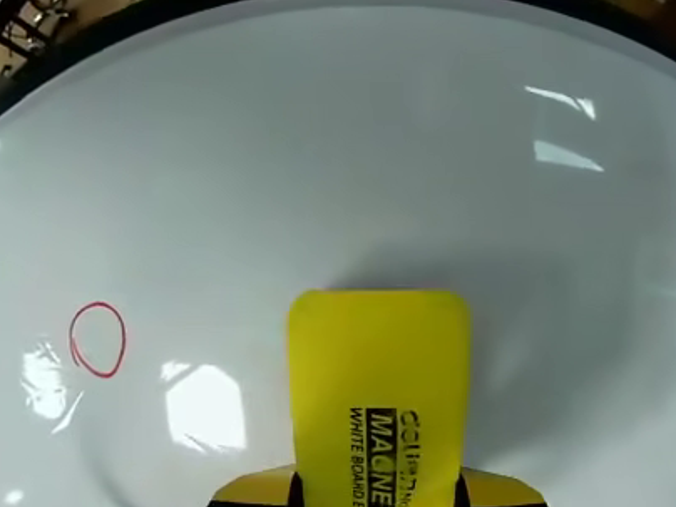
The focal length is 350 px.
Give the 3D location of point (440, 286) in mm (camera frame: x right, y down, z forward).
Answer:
(36, 11, 119)

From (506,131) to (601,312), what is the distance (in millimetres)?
81

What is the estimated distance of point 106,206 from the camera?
0.448ft

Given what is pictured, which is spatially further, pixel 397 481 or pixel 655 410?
pixel 655 410

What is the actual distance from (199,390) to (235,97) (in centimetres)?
11.8

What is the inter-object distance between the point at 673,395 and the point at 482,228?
129 millimetres

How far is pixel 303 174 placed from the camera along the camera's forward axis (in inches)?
4.98

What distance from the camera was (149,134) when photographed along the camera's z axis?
137mm

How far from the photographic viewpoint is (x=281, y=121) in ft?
0.43

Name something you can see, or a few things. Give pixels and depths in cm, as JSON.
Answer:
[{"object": "whiteboard", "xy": [337, 128], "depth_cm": 12.7}, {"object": "red circle", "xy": [97, 338], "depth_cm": 13.2}, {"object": "yellow eraser", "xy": [378, 412], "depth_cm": 8.0}]

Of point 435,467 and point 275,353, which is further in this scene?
point 275,353

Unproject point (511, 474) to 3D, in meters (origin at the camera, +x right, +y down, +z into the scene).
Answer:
(0.068, 0.085, 0.107)

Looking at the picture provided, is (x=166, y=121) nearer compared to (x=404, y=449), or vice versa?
(x=404, y=449)

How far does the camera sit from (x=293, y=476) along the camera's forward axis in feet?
0.27

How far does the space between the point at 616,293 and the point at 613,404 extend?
0.157 feet

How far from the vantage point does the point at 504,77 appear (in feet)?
0.40

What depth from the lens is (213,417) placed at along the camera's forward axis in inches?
4.80

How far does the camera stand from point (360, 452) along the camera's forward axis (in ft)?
0.26
